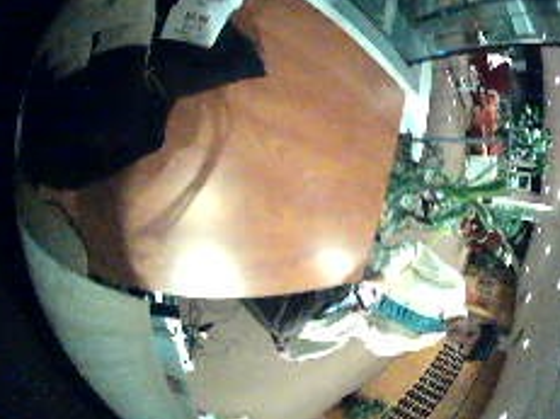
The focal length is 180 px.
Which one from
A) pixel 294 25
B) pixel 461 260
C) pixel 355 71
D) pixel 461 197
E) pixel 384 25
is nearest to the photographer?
pixel 294 25

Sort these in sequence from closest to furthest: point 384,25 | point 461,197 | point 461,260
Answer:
point 461,197 → point 384,25 → point 461,260

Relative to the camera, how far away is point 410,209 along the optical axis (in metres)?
0.909

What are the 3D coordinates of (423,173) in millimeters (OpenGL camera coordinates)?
(638, 145, -640)

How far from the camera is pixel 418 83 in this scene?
0.722m

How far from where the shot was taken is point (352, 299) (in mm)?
732

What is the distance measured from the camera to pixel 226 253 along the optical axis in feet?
1.074

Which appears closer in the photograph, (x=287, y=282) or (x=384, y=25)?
(x=287, y=282)

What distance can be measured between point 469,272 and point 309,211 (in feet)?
19.542

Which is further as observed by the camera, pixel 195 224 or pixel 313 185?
pixel 313 185

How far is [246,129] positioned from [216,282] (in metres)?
0.267

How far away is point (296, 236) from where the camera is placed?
14.68 inches

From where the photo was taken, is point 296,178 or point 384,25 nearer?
point 296,178

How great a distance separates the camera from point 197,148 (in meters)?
0.264

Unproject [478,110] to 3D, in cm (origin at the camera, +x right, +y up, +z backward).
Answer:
(439.8, 213.2, -202.7)

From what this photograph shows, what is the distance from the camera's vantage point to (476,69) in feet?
4.782

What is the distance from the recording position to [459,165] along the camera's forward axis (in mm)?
2290

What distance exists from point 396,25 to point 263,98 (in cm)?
110.5

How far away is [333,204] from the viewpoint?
38.8 centimetres

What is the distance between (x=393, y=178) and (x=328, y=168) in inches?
18.60

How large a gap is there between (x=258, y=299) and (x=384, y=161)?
771 mm

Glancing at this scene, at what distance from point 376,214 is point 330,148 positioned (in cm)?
24.7

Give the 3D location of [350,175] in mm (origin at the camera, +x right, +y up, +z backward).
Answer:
(157, 75, -386)
